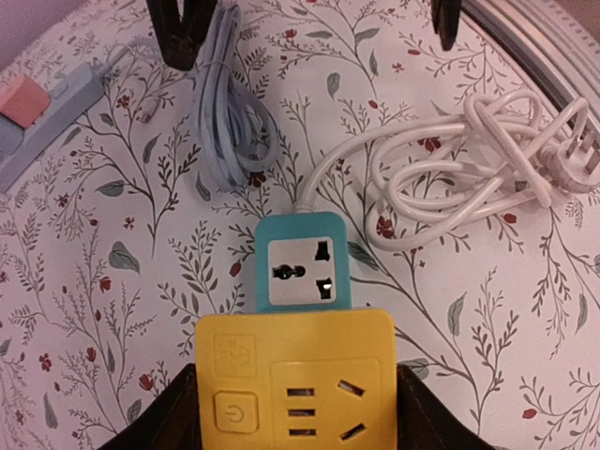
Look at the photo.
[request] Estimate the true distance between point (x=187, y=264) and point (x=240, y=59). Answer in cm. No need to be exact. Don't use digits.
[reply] Eighteen centimetres
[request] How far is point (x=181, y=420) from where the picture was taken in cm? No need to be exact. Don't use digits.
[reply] Seven centimetres
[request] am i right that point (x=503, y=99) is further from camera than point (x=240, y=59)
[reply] No
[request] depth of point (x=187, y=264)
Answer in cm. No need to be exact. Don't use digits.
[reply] Twenty centimetres
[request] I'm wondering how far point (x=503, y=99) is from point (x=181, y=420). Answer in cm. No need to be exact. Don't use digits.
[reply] Twenty-four centimetres
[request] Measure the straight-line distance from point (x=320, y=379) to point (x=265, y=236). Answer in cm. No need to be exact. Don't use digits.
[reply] Nine centimetres
